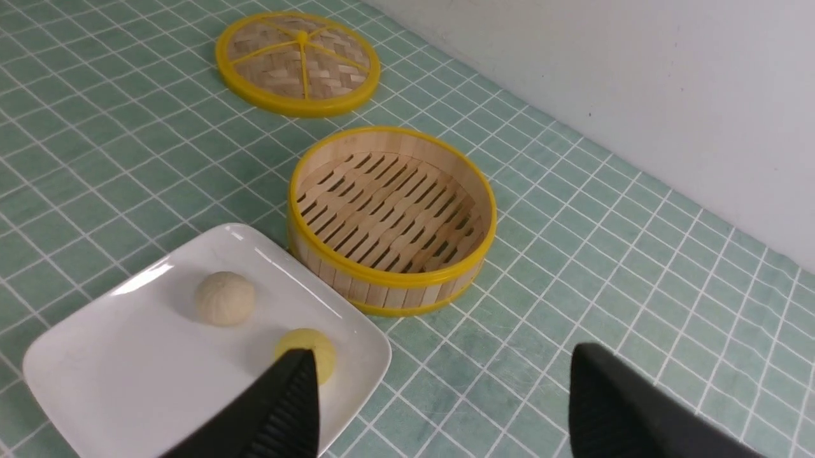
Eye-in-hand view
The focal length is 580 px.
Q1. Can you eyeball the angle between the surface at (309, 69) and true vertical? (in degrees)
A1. about 81 deg

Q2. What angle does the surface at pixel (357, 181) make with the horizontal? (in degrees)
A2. about 1 deg

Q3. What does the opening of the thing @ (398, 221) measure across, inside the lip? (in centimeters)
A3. about 22cm

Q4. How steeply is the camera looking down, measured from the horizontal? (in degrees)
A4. about 47 deg

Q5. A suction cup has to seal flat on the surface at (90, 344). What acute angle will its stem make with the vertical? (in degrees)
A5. about 11 deg

